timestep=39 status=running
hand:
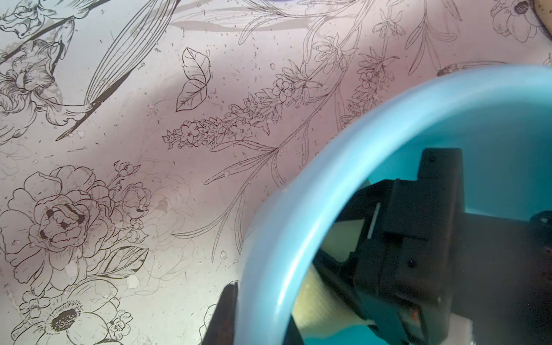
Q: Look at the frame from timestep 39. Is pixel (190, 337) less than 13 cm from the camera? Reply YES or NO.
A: NO.
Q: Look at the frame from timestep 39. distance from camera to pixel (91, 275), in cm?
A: That's 22.2 cm.
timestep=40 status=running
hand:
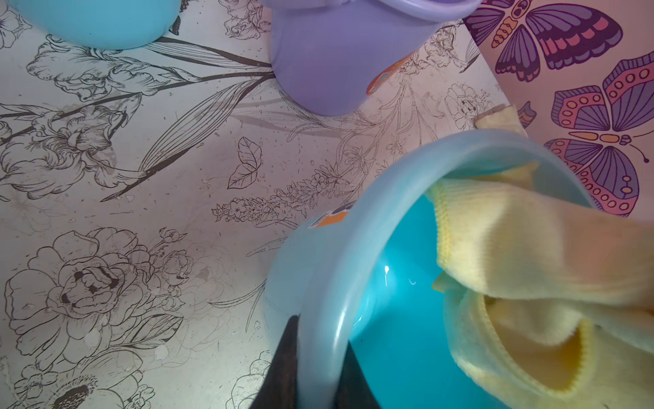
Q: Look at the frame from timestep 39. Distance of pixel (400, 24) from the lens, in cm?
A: 29.9 cm or so.
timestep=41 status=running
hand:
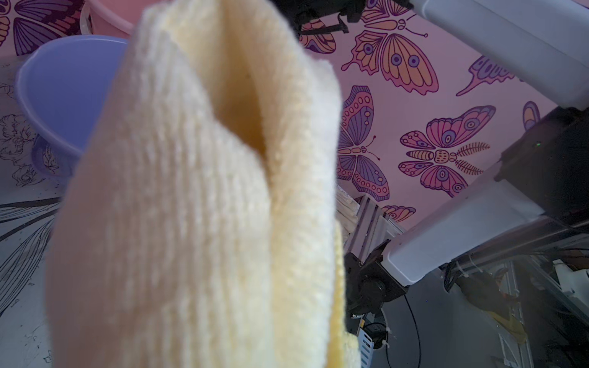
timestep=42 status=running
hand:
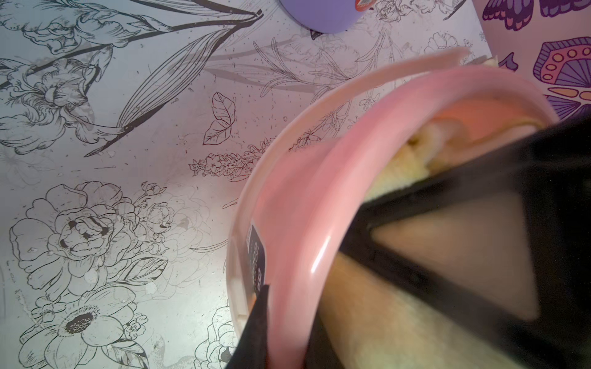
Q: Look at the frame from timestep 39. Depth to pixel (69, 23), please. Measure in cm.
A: I'd estimate 22.8 cm.
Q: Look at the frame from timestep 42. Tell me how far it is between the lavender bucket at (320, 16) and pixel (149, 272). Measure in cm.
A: Estimated: 36.4 cm.
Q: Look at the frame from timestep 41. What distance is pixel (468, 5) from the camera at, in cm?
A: Looks like 27.2 cm.
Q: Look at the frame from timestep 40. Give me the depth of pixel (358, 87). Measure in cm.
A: Close to 27.0 cm.
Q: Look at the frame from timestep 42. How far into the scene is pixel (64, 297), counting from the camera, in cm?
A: Around 20.4 cm.
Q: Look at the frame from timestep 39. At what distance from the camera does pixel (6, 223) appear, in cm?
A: About 21.0 cm.
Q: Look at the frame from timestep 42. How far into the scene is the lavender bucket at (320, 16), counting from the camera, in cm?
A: Depth: 27.9 cm.
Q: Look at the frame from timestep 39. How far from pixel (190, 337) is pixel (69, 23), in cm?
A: roughly 31.8 cm
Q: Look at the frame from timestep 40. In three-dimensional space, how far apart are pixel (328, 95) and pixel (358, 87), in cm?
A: Estimated: 3.8 cm.
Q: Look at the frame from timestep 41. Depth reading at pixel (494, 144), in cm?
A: It's 60.0 cm away.
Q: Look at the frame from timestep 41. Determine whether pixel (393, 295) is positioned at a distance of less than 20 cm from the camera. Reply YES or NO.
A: NO.
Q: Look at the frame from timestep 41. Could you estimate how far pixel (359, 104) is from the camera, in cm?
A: Depth: 64.7 cm.
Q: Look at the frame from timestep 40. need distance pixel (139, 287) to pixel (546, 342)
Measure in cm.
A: About 29.9 cm.
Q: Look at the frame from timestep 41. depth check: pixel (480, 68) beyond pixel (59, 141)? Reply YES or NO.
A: YES.
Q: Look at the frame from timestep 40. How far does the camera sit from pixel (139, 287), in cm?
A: I'd estimate 21.9 cm.
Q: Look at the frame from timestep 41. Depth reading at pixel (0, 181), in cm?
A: Around 31.6 cm.
